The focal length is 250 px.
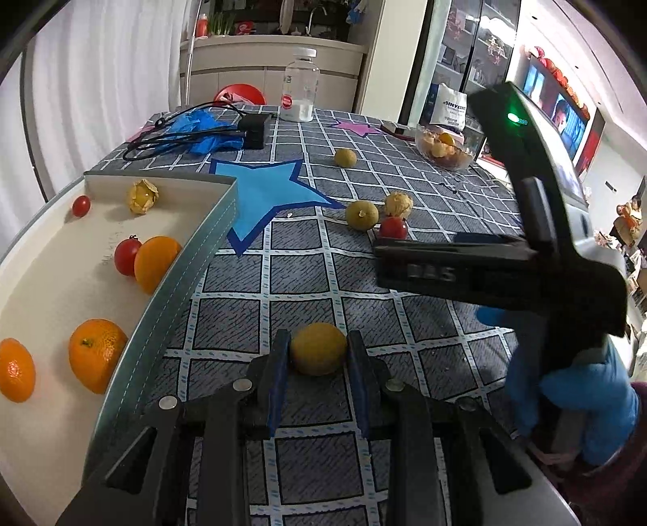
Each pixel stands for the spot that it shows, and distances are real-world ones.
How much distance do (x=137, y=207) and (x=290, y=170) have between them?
0.550ft

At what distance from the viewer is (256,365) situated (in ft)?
0.31

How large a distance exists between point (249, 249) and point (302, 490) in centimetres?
15.2

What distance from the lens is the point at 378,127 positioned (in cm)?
48.9

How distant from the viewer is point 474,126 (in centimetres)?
164.6

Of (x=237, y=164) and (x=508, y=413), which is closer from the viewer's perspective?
(x=508, y=413)

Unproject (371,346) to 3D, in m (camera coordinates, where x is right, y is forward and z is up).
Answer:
(0.030, 0.134, -0.039)

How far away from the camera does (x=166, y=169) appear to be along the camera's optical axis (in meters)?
0.24

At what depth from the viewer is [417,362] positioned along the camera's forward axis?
0.13 m

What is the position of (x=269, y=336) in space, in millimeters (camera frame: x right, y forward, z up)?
(-26, 130, -32)

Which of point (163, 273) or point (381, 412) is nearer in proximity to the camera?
point (381, 412)

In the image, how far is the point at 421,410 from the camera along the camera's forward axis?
64 mm

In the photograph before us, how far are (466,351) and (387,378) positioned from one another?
3.61 inches

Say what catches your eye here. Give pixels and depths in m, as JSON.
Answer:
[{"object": "white tray", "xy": [178, 279], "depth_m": 0.117}, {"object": "yellow round fruit", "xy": [318, 353], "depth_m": 0.105}, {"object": "husked physalis", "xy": [142, 195], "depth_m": 0.166}]

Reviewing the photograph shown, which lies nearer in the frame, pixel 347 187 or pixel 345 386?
pixel 345 386

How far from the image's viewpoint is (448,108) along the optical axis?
1.25 meters

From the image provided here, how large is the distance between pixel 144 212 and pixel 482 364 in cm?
28.6

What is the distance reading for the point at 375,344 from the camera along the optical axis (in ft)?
0.44
